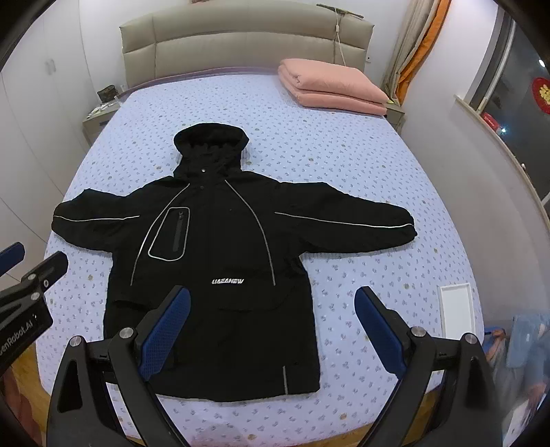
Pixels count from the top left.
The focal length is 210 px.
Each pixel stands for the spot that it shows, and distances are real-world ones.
(1) How far from pixel (x=354, y=400) is pixel (x=232, y=106)?
Solution: 95.6cm
(2) Could you estimate how much farther pixel (x=232, y=106) is from the camera than pixel (x=371, y=210)?
Solution: 21.0cm
(3) If I'm looking through this camera, how far away is pixel (x=393, y=148)?
Solution: 67.8cm
(4) Distance of pixel (x=371, y=210) relative to pixel (x=167, y=79)?
Solution: 113.2cm
(5) depth of pixel (x=354, y=400)
Solution: 30.1cm
(6) What distance is there between pixel (x=393, y=148) and pixel (x=103, y=153)?
Solution: 109.2cm
